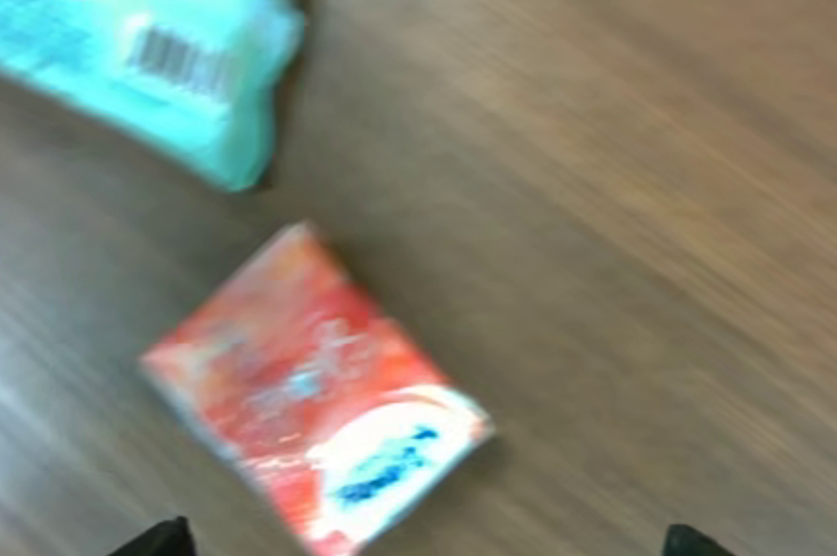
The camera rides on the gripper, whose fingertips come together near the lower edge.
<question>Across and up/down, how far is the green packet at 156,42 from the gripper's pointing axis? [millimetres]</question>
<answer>Move 70 mm left and 67 mm up.</answer>
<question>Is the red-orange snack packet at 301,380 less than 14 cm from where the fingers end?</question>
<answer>yep</answer>
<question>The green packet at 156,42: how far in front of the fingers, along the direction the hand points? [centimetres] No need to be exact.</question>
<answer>The green packet at 156,42: 11 cm.</answer>
